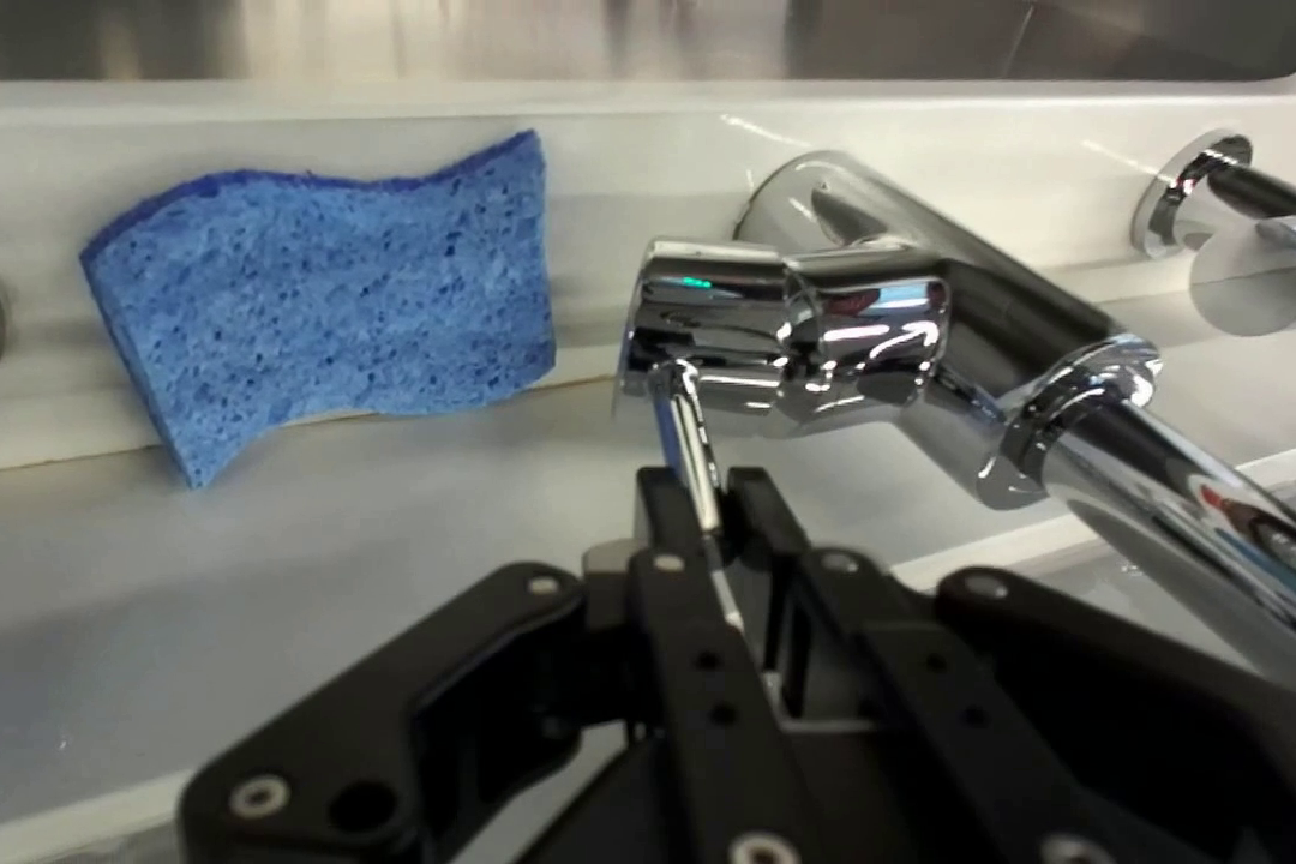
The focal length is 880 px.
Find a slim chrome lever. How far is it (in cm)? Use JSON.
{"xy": [1229, 193], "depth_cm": 34.8}
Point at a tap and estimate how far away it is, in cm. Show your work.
Position in the image: (845, 319)
Endpoints: (630, 306), (1212, 456)
Apparent size = √((1212 − 630)² + (456 − 306)²) = 601 px
Real size ≈ 13.1 cm
Distance = focal length × real size ÷ apparent size = 880 × 13.1 ÷ 601 = 19.2 cm
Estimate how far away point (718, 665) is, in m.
0.097
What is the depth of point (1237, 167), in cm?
35.0
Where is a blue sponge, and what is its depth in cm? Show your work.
Position in the image: (311, 295)
Endpoints: (122, 354), (542, 233)
Apparent size = √((542 − 122)² + (354 − 233)²) = 437 px
Real size ≈ 10.3 cm
Distance = focal length × real size ÷ apparent size = 880 × 10.3 ÷ 437 = 20.7 cm
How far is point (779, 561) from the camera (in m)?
0.135
